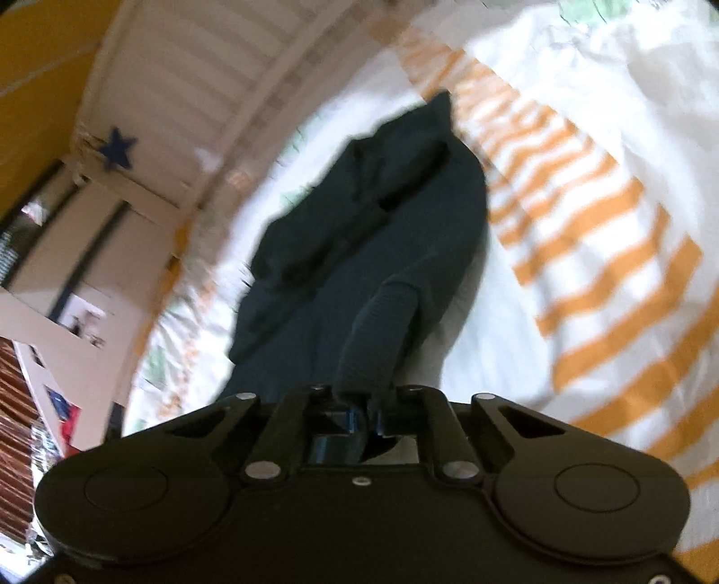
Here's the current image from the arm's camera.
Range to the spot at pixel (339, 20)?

35.0 in

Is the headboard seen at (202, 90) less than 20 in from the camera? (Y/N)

N

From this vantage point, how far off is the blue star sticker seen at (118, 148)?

45.7 in

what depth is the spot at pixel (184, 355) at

32.7 in

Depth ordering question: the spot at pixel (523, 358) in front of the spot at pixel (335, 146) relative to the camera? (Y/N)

Y

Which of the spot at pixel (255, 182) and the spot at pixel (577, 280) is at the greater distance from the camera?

the spot at pixel (255, 182)

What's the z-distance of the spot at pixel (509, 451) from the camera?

2.4 in

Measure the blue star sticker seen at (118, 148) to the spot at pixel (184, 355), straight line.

45.1 in

